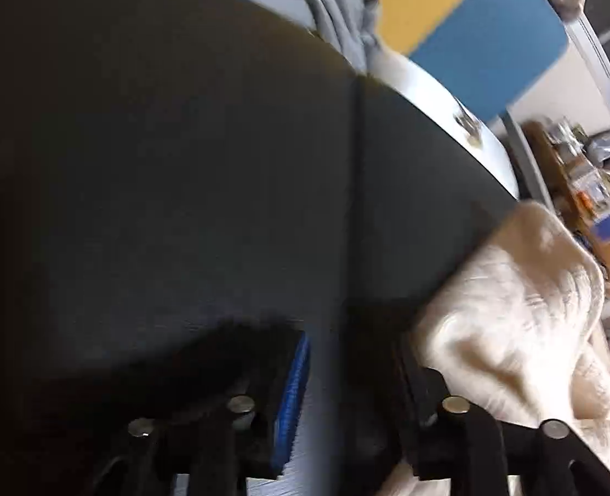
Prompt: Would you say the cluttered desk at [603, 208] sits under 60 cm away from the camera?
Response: no

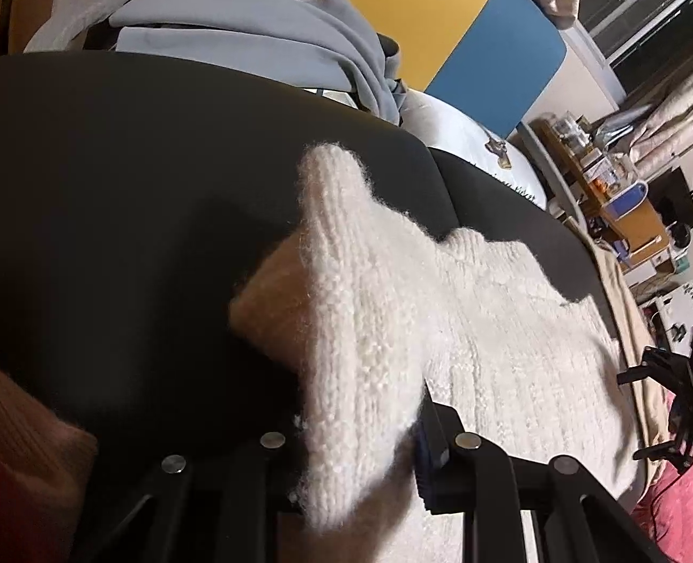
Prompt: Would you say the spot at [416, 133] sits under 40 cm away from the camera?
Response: no

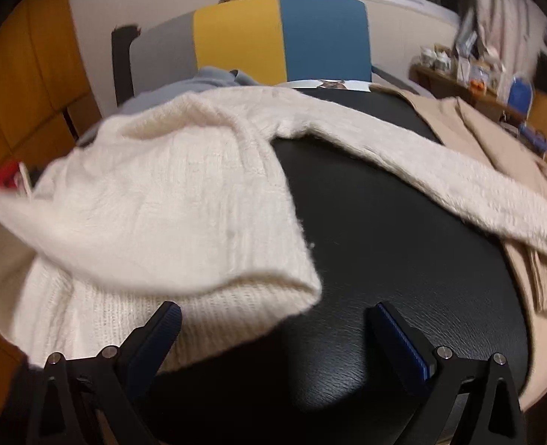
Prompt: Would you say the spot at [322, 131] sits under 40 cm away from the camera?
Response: yes

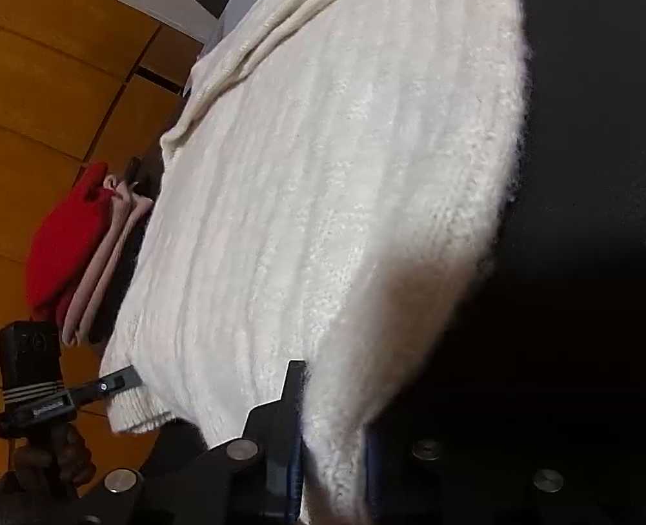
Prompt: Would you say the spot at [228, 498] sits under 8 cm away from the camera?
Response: yes

